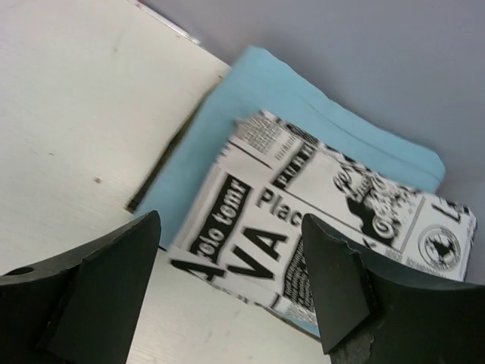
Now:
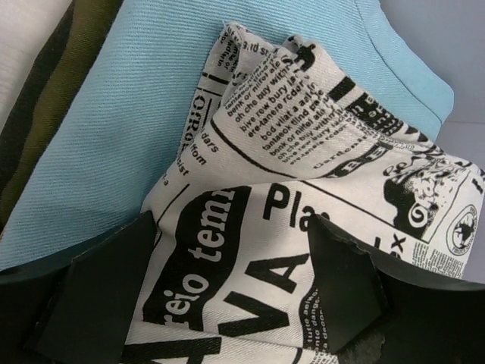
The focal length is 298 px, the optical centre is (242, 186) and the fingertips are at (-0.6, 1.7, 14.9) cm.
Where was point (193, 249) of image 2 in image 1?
[215, 214]
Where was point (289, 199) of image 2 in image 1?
[272, 198]
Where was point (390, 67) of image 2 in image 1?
[344, 129]
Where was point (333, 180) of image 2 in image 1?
[303, 191]
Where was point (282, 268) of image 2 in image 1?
[266, 239]
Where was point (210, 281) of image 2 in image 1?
[225, 236]
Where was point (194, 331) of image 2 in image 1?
[212, 263]
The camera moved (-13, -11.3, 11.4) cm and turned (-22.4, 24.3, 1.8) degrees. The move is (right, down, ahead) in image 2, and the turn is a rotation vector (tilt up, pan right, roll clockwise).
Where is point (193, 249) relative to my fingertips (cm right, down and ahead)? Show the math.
Match in image 1: (215, 214)
Lens distortion: small
Without the rotation = (215, 214) rotated by (22.4, -24.3, -1.8) degrees = (66, 91)
Shift in y = 91 − 249 = -158 px
Pixels from centre = 91 − 186 = -95 px
Depth = (focal length × move down − pixels from centre × move ahead) ÷ shift = (298 × (-11.3) − (-95) × 11.4) ÷ (-158) = (-3367.4 − (-1083)) ÷ (-158) = -2284.4 ÷ (-158) = 14.5 cm
Right of the camera = (x − centre x) × depth ÷ focal length = (193 − 242) × 14.5 ÷ 298 = -2.4 cm
Down from the camera = (y − centre y) × depth ÷ focal length = (249 − 186) × 14.5 ÷ 298 = 3.1 cm
Offset = (right, down, depth) − fingertips = (-2.4, 3.1, 14.5) − (-0.6, 1.7, 14.9) = (-1.8, 1.4, -0.4) cm
If I closed now, would that point be between the fingertips? yes
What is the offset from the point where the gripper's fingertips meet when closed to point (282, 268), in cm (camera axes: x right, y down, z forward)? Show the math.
Match in image 1: (266, 239)
Lens distortion: small
Without the rotation = (266, 239) rotated by (22.4, -24.3, -1.8) degrees = (133, 120)
Shift in x = 133 − 282 = -149 px
Pixels from centre = 133 − 242 = -109 px
Depth = (focal length × move right − pixels from centre × move ahead) ÷ shift = (298 × (-13) − (-109) × 11.4) ÷ (-149) = (-3874 − (-1242.6)) ÷ (-149) = -2631.4 ÷ (-149) = 17.7 cm
Right of the camera = (x − centre x) × depth ÷ focal length = (282 − 242) × 17.7 ÷ 298 = 2.4 cm
Down from the camera = (y − centre y) × depth ÷ focal length = (268 − 186) × 17.7 ÷ 298 = 4.9 cm
Offset = (right, down, depth) − fingertips = (2.4, 4.9, 17.7) − (-0.6, 1.7, 14.9) = (3.0, 3.2, 2.8) cm
If I closed now, would that point be between the fingertips? no
